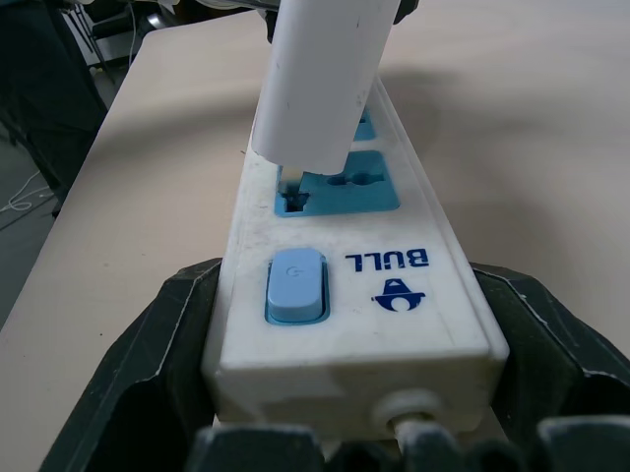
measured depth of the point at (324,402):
0.069 m
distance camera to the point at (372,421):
0.071 m
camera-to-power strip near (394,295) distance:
0.072 m
